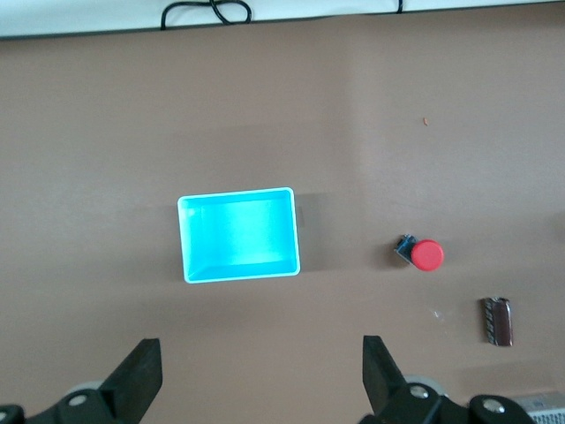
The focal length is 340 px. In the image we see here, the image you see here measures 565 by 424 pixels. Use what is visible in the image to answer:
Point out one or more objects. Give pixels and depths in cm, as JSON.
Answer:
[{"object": "cyan bin", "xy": [237, 193], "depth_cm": 42.7}]

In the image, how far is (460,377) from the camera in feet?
1.599

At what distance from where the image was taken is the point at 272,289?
49.3 cm

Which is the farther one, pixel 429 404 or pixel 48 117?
pixel 48 117

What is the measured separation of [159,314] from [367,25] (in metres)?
0.514

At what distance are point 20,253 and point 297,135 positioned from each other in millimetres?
442

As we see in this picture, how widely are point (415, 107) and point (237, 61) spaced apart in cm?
26.2

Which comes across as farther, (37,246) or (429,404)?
(37,246)

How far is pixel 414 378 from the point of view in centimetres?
46.8

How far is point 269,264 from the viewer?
1.572 ft

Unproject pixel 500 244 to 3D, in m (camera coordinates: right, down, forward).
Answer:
(0.307, 0.041, 0.484)

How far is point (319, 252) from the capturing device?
1.611 ft

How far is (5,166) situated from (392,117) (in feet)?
1.864

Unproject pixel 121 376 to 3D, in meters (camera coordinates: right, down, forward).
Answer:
(-0.056, 0.055, 0.117)

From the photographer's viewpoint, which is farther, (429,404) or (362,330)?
(362,330)

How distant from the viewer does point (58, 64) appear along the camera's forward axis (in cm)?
49.6

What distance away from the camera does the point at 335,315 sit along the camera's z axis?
0.491 metres

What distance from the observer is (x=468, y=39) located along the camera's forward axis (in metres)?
0.482
